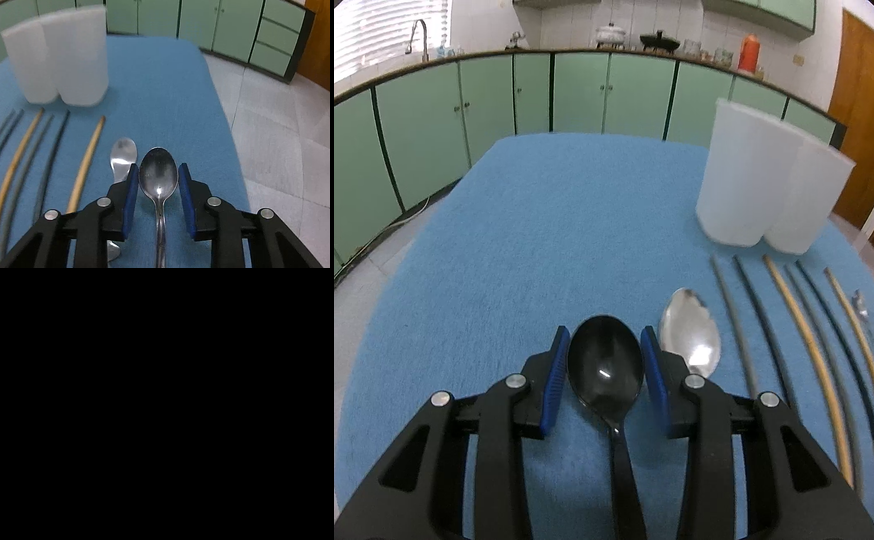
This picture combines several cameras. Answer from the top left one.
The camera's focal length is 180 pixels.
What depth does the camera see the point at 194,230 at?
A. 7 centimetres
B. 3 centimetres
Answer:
A. 7 centimetres
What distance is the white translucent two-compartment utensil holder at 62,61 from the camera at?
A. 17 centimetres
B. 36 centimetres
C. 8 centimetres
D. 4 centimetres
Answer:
A. 17 centimetres
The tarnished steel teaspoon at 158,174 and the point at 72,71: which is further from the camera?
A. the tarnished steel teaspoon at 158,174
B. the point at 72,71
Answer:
B. the point at 72,71
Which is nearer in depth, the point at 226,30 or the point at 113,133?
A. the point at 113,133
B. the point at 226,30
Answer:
A. the point at 113,133
